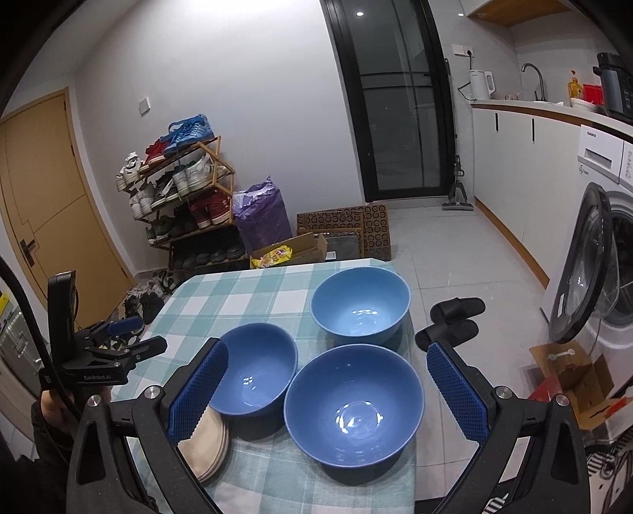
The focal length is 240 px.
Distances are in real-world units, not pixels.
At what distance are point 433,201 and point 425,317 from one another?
1221 mm

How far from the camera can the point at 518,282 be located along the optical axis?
989 millimetres

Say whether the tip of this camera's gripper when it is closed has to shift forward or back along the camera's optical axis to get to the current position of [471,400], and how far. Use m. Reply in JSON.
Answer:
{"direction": "back", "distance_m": 0.061}

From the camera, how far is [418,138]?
1550 millimetres

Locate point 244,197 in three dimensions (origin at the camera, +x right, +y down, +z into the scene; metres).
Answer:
(-0.385, -0.355, 1.037)

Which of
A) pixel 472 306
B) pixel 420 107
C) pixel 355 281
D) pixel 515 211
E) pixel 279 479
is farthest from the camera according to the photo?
pixel 420 107

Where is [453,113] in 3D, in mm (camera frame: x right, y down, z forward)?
(932, -1192, 1335)

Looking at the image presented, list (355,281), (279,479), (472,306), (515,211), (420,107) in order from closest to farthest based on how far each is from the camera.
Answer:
(279,479)
(355,281)
(472,306)
(515,211)
(420,107)

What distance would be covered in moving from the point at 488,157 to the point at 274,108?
141.8 centimetres

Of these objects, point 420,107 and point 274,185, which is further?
point 420,107

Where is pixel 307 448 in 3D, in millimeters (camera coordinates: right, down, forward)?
(-23, 198, 224)

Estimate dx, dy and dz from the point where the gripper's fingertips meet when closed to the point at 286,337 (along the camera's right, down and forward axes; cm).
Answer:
(-6.6, 6.2, 23.7)

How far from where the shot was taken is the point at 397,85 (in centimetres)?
131.0

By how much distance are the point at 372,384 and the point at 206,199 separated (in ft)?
3.674

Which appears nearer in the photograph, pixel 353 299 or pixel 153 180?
pixel 353 299

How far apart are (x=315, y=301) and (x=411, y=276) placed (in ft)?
3.008

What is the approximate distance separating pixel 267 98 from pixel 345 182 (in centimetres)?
61.4

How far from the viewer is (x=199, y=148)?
1.008m

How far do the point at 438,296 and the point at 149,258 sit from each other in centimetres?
221.5

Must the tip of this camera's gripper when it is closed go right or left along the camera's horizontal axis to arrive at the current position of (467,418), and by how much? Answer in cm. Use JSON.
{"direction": "right", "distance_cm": 5.1}

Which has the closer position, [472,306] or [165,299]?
[472,306]

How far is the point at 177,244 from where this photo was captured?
56.17 inches

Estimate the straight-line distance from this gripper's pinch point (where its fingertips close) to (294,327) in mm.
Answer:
377

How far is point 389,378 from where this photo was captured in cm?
30.8

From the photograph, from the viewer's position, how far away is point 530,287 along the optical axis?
0.941 m

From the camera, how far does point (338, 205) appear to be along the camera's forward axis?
1285 mm

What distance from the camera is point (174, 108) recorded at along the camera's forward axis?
37.92 inches
